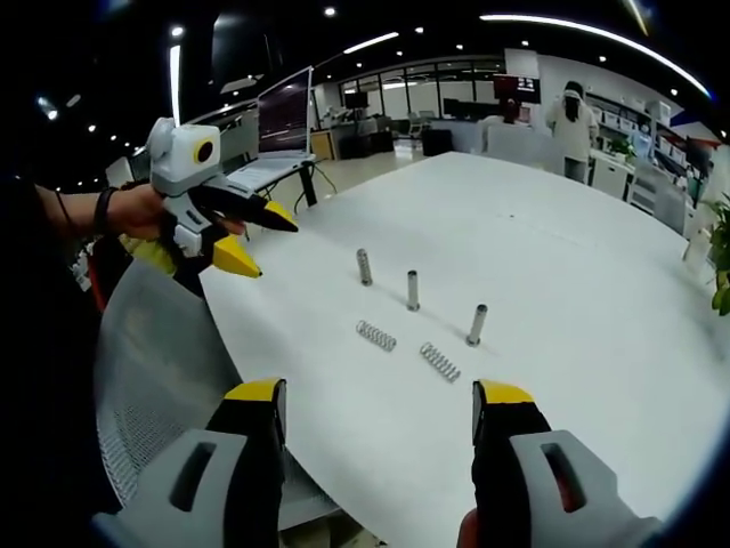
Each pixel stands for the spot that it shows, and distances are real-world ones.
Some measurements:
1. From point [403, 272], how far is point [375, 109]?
About 619.2 cm.
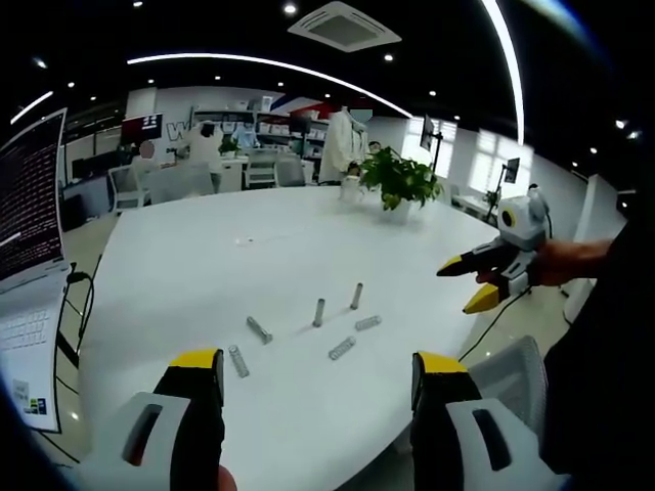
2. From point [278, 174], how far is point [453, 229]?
About 222.2 cm.
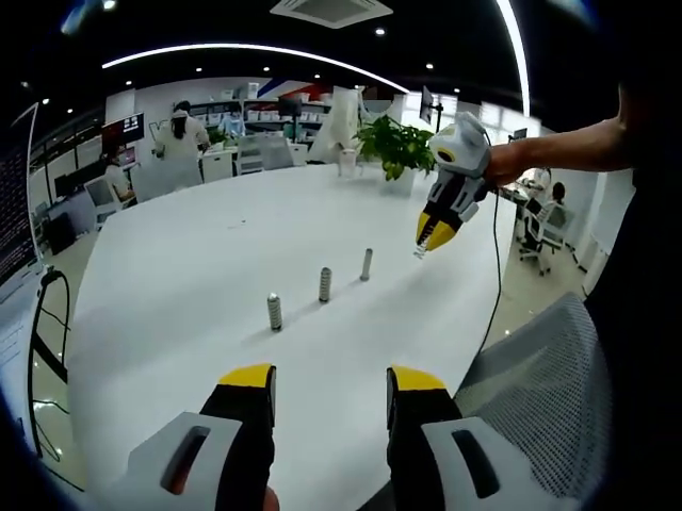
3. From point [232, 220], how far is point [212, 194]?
About 34.5 cm.
